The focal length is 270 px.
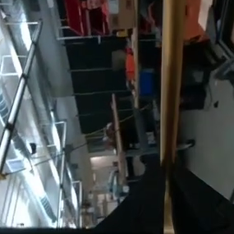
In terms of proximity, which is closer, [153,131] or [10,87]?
[153,131]

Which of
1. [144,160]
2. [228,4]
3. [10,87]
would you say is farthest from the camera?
[10,87]

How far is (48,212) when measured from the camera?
4.90 m

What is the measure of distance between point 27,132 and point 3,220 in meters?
1.52

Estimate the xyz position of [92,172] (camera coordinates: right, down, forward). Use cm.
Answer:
(-42.8, 99.2, 481.0)

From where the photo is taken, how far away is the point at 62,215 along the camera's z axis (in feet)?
16.12

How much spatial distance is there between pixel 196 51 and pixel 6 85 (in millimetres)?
3248

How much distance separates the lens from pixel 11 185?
426.4 centimetres

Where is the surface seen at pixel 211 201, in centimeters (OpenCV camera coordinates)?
(2.5, 2.3, 6.8)

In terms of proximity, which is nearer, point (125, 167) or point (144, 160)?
point (125, 167)

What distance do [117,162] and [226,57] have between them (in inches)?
148.45

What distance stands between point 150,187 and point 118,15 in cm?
251.0

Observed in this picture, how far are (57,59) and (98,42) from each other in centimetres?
84.4

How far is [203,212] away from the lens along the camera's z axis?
63 mm

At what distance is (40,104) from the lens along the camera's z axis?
4922 millimetres

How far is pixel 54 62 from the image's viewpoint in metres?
4.74

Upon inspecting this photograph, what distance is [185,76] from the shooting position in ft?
8.93

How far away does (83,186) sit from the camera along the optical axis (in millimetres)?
4949

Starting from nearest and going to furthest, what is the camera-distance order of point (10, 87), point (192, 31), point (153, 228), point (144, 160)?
1. point (153, 228)
2. point (192, 31)
3. point (144, 160)
4. point (10, 87)

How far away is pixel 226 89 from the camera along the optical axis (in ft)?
7.84

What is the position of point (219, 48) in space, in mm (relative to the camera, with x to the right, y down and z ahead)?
(205, -138, 517)

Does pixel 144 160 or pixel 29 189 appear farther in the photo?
pixel 29 189

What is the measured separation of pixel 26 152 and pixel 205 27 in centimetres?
448.8
